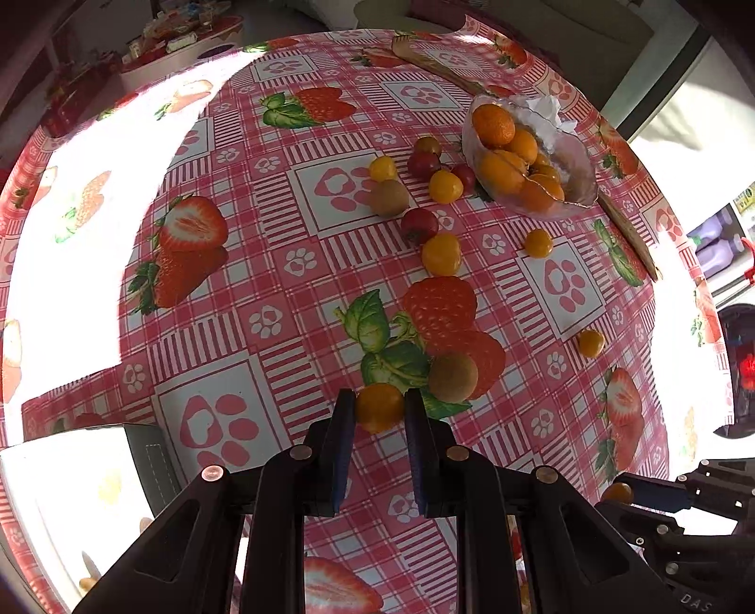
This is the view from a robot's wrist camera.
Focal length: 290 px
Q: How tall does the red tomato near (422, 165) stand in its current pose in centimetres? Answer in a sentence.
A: In this pose, the height of the red tomato near (422, 165) is 1.8 cm.
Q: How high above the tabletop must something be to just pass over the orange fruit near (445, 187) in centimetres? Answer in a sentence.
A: Measured up from the tabletop, the highest point of the orange fruit near (445, 187) is at 2.0 cm.
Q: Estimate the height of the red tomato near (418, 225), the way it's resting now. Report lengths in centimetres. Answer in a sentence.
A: The red tomato near (418, 225) rises 1.9 cm from the tabletop.
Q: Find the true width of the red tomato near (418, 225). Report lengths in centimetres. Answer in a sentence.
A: The estimated width of the red tomato near (418, 225) is 2.2 cm.
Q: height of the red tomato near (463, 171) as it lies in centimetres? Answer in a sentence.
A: In this pose, the height of the red tomato near (463, 171) is 1.7 cm.
